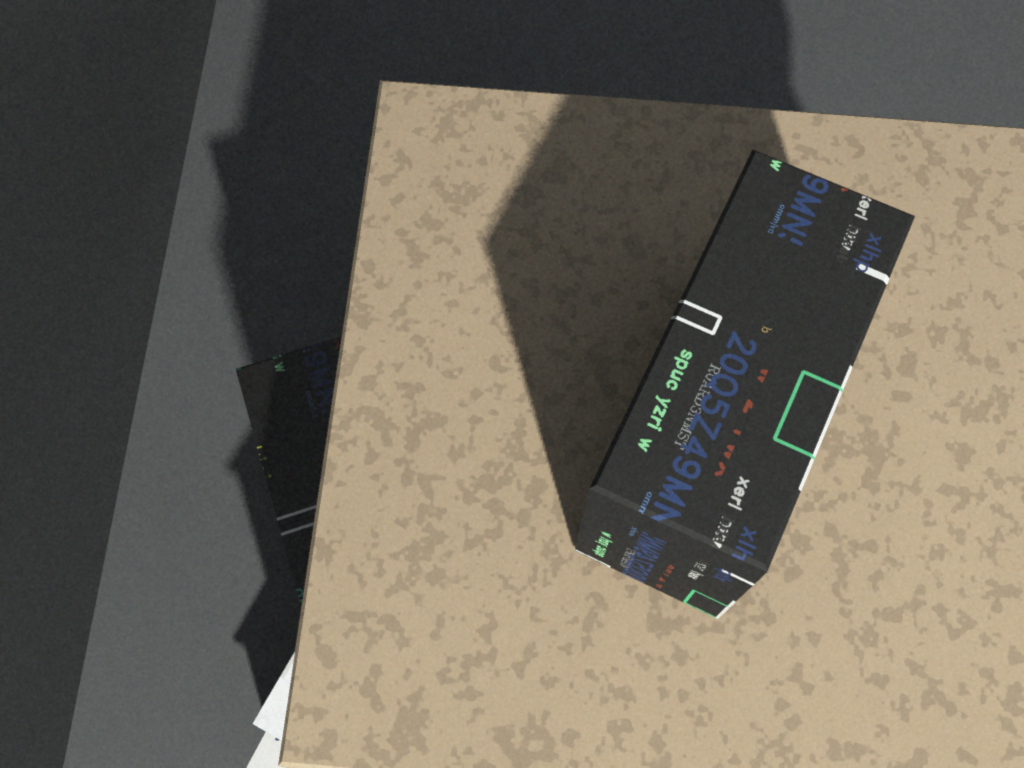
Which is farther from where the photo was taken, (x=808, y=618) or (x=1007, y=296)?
(x=1007, y=296)

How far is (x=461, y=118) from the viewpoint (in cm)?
25.4

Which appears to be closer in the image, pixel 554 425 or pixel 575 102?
pixel 554 425

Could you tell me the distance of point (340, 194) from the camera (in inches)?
15.62

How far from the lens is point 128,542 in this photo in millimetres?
355

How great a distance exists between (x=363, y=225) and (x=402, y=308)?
21 mm

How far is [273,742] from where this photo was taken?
0.30 metres

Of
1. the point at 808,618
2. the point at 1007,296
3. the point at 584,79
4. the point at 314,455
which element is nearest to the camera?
the point at 808,618

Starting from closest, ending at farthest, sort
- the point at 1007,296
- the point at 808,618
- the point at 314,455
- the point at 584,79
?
the point at 808,618 → the point at 1007,296 → the point at 314,455 → the point at 584,79

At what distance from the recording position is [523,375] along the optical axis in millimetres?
233

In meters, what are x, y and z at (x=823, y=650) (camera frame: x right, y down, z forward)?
(0.057, 0.049, 0.215)

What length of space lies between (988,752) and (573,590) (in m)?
0.08

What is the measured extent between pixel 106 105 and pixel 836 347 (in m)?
0.23

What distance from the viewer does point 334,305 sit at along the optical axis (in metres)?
0.38

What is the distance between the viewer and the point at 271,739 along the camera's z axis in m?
0.30

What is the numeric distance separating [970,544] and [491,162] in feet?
0.41

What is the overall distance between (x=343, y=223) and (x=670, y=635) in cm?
22.1

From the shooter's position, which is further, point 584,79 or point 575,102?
point 584,79

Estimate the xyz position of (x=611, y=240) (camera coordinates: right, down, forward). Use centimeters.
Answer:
(2.1, -3.0, 24.4)

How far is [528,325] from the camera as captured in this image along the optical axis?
237mm

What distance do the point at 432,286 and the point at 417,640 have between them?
0.236 feet

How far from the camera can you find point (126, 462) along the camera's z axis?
0.36 meters

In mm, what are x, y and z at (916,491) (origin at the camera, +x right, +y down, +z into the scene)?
(78, 21, 225)
